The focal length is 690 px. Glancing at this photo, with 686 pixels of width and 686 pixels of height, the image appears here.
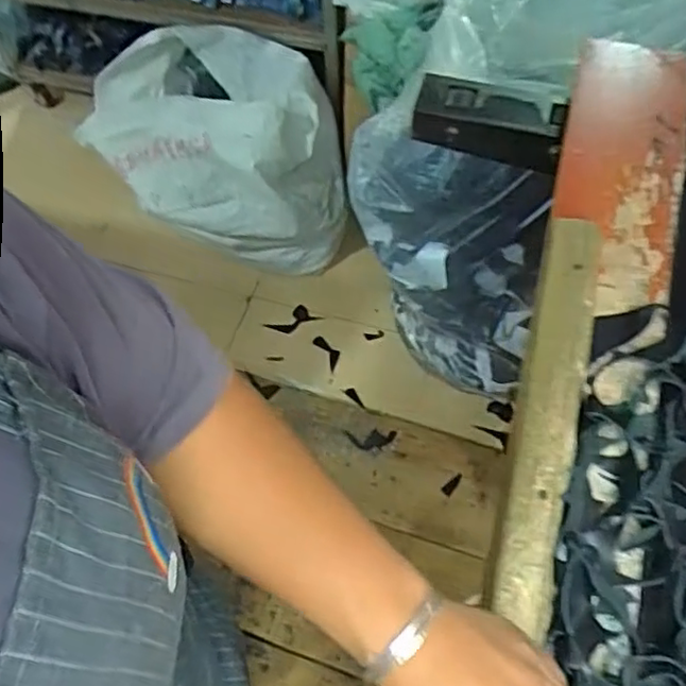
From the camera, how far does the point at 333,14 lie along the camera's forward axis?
1.382m

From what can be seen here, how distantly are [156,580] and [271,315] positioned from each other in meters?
1.465

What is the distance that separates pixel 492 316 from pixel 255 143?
2.331 feet

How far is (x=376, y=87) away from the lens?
1.292 meters

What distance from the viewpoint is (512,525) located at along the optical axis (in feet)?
1.455

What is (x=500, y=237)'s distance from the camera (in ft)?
3.071

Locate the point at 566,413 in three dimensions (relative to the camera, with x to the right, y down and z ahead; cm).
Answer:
(15.8, 5.0, 48.9)

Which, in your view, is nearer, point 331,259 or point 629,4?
point 629,4

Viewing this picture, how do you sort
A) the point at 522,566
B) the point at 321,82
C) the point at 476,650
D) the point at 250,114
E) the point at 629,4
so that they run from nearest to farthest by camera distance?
the point at 476,650 → the point at 522,566 → the point at 629,4 → the point at 250,114 → the point at 321,82

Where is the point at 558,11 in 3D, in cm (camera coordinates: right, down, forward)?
(28.9, -44.6, 93.1)

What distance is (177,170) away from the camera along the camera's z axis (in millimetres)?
1505

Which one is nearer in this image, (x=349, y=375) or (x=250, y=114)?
(x=250, y=114)

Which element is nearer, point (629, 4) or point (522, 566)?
point (522, 566)

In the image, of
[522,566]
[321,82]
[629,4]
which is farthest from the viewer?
[321,82]

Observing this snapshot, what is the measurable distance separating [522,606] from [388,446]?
3.433ft

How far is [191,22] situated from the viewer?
1.494 meters

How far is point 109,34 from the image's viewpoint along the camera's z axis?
5.512 ft

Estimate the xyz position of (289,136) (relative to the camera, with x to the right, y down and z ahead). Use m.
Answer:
(-0.118, -0.457, 1.535)

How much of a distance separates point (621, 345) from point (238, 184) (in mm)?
1125

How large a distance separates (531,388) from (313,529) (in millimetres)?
204

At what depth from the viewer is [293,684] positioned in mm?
1232

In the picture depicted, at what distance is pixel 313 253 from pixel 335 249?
0.180 feet

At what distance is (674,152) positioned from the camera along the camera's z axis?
0.664 metres
